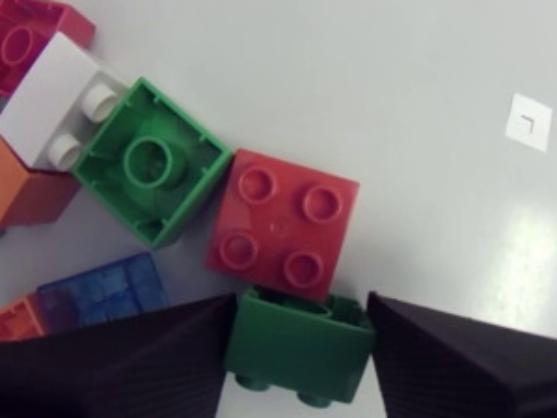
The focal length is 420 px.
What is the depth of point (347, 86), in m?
0.12
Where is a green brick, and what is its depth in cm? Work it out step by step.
Position in the image: (297, 346)
Edge pixels: (232, 329), (367, 360)
Size in pixels = √((367 - 232)² + (360 - 329)²) = 139 px
Real size ≈ 3.9 cm
Depth = focal length × real size / size in pixels = 420 × 3.9 / 139 = 11.8 cm
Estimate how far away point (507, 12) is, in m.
0.12
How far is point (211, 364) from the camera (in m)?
0.10
